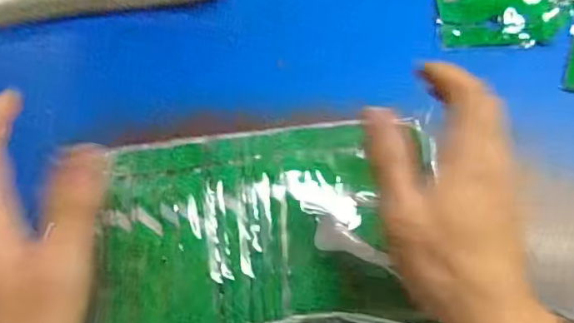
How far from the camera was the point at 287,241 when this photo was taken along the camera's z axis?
0.337 meters

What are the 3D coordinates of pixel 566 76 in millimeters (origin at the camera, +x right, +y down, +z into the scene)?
(247, -75, 475)

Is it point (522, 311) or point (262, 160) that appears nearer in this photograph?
point (522, 311)

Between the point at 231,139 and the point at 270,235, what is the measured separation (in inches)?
3.03

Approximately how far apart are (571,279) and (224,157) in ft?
0.882

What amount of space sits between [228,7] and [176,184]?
1.103 feet

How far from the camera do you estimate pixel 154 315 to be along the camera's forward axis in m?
0.329

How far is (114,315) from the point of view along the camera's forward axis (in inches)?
13.17

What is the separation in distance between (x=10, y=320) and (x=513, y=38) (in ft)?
1.462

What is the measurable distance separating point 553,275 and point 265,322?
22.7 centimetres

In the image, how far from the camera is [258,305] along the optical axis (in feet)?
1.067

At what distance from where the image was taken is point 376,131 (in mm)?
292

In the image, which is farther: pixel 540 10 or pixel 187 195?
pixel 540 10

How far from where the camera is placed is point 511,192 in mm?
290

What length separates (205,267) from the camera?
1.097 feet

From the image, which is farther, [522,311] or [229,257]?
[229,257]

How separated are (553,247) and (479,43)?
0.199 m

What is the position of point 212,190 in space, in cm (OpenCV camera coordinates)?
(-4.7, 1.9, 35.3)

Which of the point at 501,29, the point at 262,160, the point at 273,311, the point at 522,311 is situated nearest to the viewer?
the point at 522,311

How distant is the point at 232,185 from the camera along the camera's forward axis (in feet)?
1.166

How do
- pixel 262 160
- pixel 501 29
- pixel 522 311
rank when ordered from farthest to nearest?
pixel 501 29 > pixel 262 160 > pixel 522 311

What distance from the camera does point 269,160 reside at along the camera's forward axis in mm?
364

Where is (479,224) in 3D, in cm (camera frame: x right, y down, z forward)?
(9.9, 3.2, 27.4)
